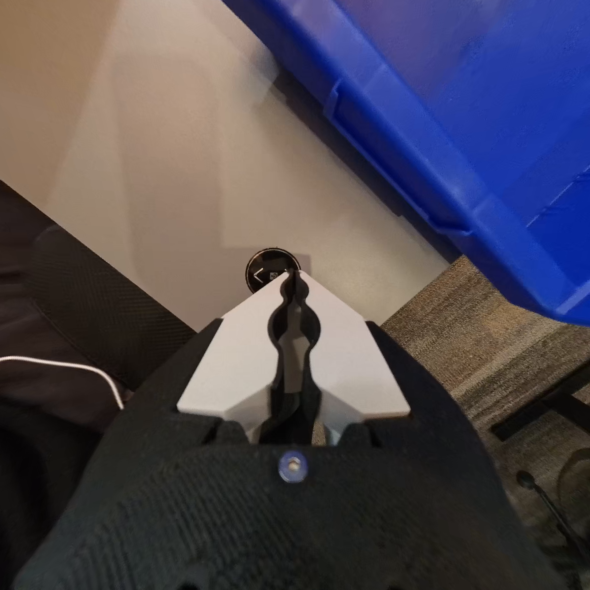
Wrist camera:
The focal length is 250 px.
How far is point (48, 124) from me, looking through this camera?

approx. 13.2cm

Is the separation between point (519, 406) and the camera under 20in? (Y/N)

N

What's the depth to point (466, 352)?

approx. 97.8cm

